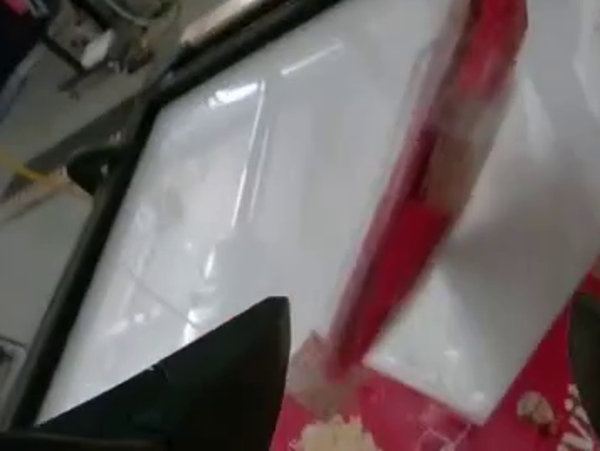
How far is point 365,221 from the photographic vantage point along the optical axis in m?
0.297

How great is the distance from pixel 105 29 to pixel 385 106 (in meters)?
4.942

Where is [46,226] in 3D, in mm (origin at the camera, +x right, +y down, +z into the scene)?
(-1461, 8, 3426)

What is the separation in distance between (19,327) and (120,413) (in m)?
3.084

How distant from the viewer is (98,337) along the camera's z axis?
408 millimetres

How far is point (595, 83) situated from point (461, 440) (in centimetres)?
18.0

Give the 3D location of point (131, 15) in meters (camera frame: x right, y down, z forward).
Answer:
(-1.345, -1.707, 4.705)

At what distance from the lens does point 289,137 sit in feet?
1.314

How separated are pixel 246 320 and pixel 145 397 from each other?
0.029 meters

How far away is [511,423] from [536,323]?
0.146 ft

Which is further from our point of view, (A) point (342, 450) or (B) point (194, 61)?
(B) point (194, 61)

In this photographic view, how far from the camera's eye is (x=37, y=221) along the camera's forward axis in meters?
3.548

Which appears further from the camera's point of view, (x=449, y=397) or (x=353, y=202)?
(x=353, y=202)

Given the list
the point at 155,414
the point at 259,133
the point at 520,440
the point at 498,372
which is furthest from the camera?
the point at 259,133

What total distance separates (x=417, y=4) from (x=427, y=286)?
0.250 meters

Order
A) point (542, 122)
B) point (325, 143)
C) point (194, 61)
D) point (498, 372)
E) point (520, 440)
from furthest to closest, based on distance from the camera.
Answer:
point (194, 61) → point (325, 143) → point (542, 122) → point (498, 372) → point (520, 440)

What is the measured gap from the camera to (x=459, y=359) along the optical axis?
0.212 meters

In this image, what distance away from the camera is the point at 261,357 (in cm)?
8.9

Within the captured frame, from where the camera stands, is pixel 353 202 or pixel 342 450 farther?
pixel 353 202

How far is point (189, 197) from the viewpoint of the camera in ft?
1.457

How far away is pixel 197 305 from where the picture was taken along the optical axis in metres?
0.351

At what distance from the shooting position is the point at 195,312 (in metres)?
0.349

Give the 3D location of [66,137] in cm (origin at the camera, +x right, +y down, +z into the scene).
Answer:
(-166.7, -63.7, 424.0)
